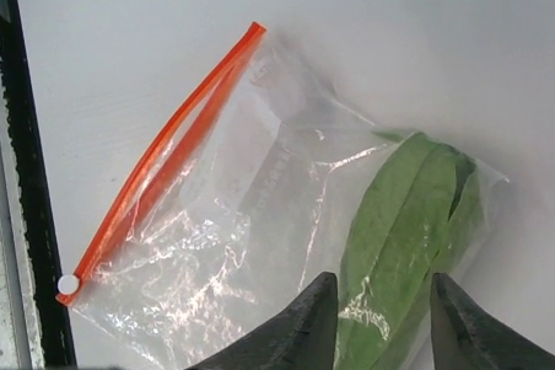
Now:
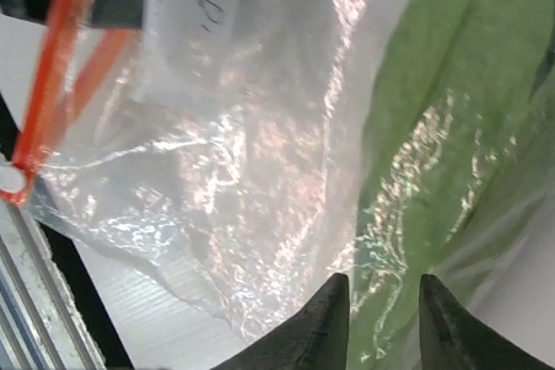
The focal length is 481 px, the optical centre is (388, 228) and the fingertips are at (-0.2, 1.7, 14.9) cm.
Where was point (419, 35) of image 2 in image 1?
[387, 187]
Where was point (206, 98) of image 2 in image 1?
[232, 216]
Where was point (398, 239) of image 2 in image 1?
[378, 296]
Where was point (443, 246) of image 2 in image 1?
[405, 300]
